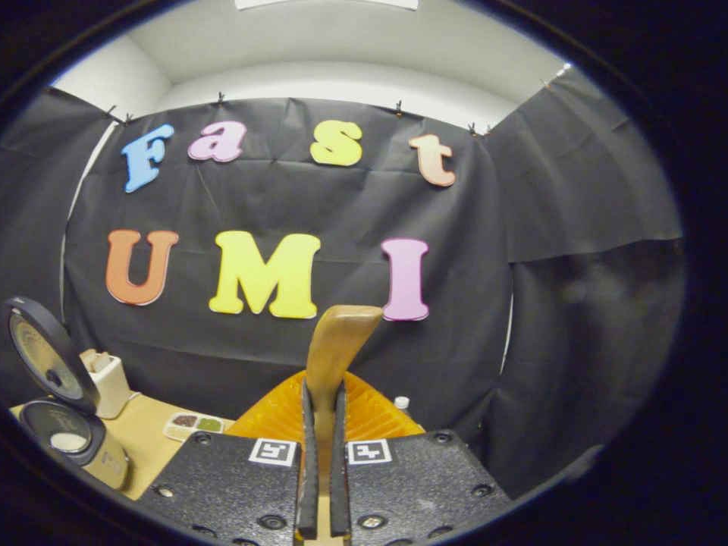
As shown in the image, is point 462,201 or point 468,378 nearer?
point 468,378

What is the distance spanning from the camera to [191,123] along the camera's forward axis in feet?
2.006

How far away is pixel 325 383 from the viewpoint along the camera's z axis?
0.102m

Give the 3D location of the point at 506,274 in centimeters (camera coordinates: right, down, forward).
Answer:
(55.4, 0.1, 82.0)

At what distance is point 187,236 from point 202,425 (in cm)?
66.6

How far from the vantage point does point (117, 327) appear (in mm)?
472

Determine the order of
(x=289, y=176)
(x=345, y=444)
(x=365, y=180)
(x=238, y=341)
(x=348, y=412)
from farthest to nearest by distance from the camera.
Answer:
1. (x=365, y=180)
2. (x=289, y=176)
3. (x=238, y=341)
4. (x=348, y=412)
5. (x=345, y=444)

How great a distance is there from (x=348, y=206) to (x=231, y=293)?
1.632ft

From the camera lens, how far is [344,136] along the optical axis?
785mm

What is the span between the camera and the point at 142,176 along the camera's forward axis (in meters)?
0.549

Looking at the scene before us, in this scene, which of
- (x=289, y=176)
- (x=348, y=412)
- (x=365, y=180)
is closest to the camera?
(x=348, y=412)

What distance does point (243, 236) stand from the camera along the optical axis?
68.7 centimetres

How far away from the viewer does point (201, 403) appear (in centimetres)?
56.6

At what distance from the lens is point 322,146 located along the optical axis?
0.762m

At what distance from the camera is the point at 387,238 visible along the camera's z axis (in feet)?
2.593

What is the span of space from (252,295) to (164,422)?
540 mm

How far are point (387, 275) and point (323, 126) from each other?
0.678 metres

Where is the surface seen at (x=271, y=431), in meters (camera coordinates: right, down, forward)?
(-0.031, 0.069, 0.068)

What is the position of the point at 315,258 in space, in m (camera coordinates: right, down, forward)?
(-0.149, -0.050, 0.746)

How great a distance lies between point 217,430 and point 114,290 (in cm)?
63.0

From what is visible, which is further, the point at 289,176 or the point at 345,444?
the point at 289,176

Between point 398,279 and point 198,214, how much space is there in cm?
70.1

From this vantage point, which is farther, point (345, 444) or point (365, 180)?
point (365, 180)
